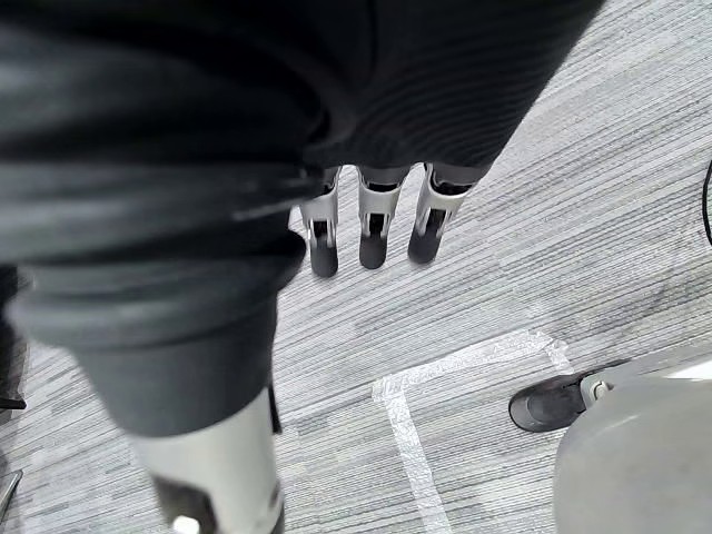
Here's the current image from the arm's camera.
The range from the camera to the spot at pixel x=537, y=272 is 537 millimetres.
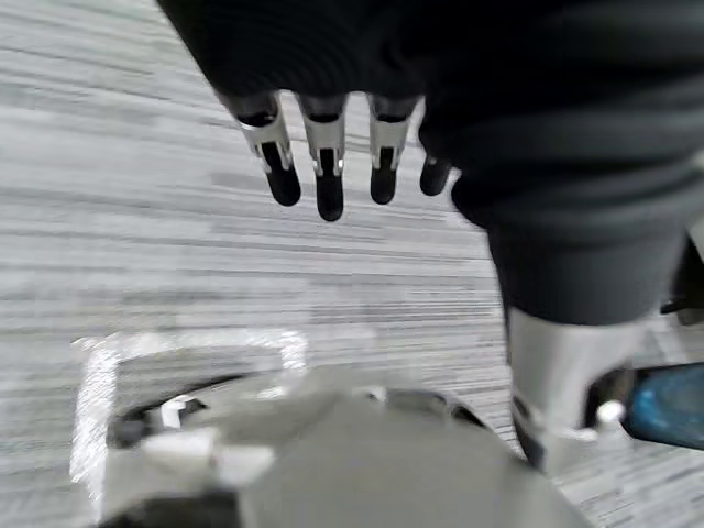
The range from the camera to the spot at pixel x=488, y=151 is 48 millimetres.
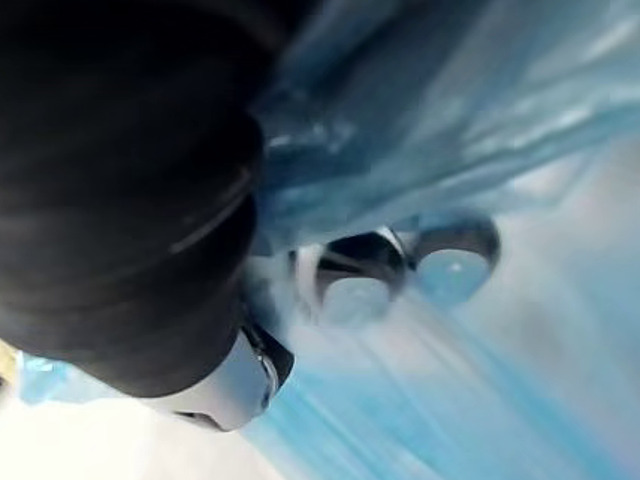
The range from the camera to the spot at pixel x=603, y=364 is 112 millimetres.
